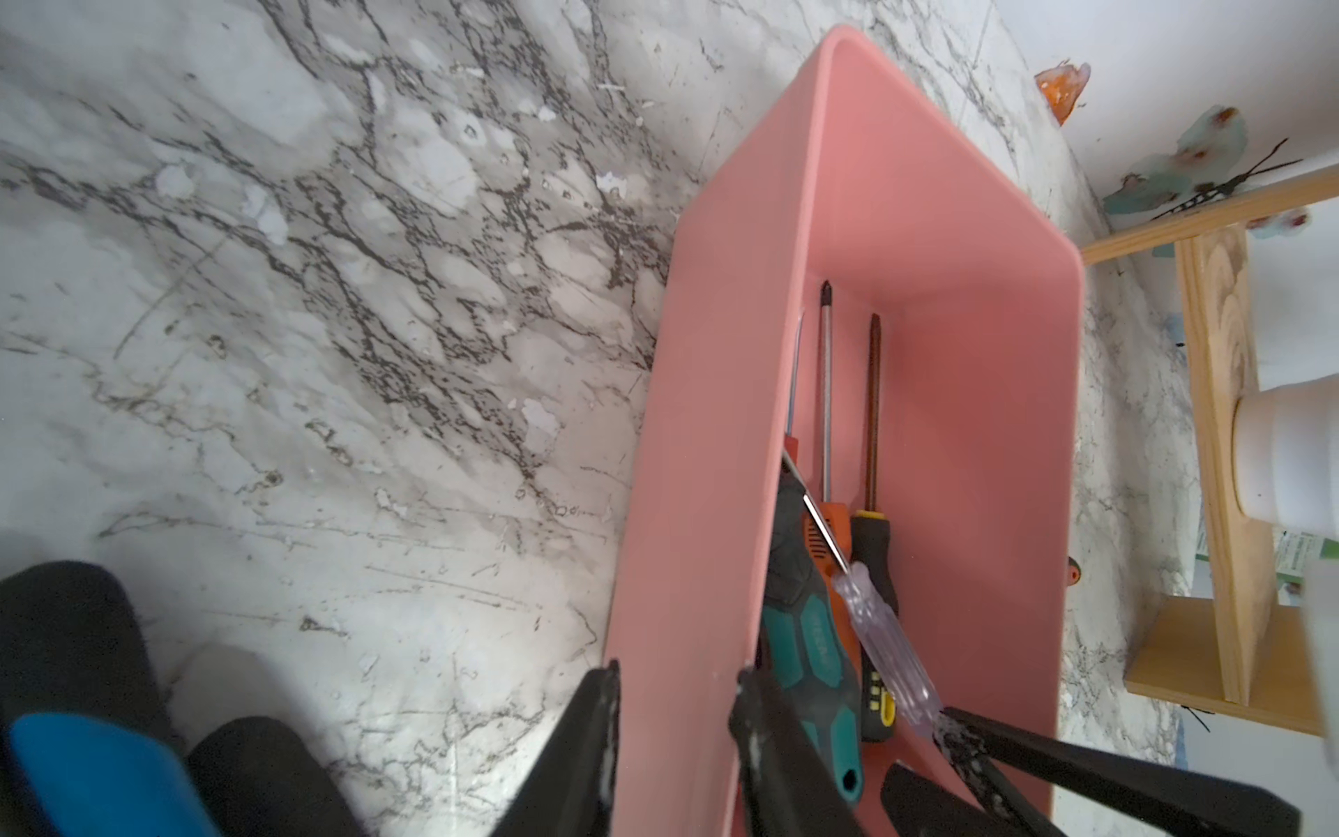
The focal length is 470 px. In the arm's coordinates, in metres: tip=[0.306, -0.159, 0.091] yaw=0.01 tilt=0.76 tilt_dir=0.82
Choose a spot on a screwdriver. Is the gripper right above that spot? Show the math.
Screwdriver: at (872, 533)
Spot straight below the gripper: (550, 595)
Offset right in the picture ≈ 0.141 m
Offset up in the picture ≈ 0.011 m
Picture right, in the arm's axes = (cos(yaw), sin(yaw)) = (cos(0.01), sin(0.01)) = (1.000, 0.010)
Picture up, in the arm's axes = (-sin(yaw), cos(yaw)) = (-0.010, 1.000)
Move = offset right * picture right + offset up * picture up = 0.141 * (1.000, 0.010) + 0.011 * (-0.010, 1.000) = (0.141, 0.012) m
New position = tip + move = (0.306, -0.159) + (0.141, 0.012) = (0.447, -0.147) m
Distance to move = sqrt(0.141^2 + 0.012^2) = 0.142 m
Lined up (within 0.02 m)? 0.142 >= 0.02, so no
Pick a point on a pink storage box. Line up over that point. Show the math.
Pink storage box: at (858, 129)
Spot straight below the gripper: (550, 595)
Offset right in the picture ≈ 0.070 m
Offset up in the picture ≈ 0.138 m
Picture right, in the arm's axes = (cos(yaw), sin(yaw)) = (cos(0.01), sin(0.01)) = (1.000, 0.010)
Picture up, in the arm's axes = (-sin(yaw), cos(yaw)) = (-0.010, 1.000)
Move = offset right * picture right + offset up * picture up = 0.070 * (1.000, 0.010) + 0.138 * (-0.010, 1.000) = (0.069, 0.139) m
New position = tip + move = (0.306, -0.159) + (0.069, 0.139) = (0.375, -0.020) m
Distance to move = sqrt(0.069^2 + 0.139^2) = 0.155 m
Already lined up (within 0.02 m)? 0.155 >= 0.02, so no
